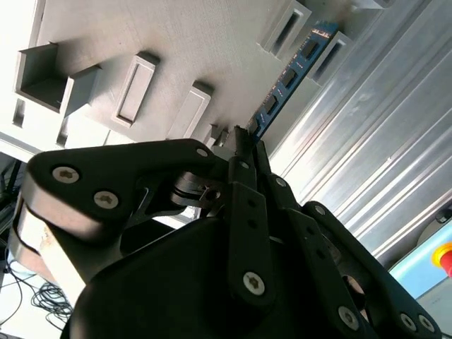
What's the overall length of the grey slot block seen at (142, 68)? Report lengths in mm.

It comes to about 59 millimetres.

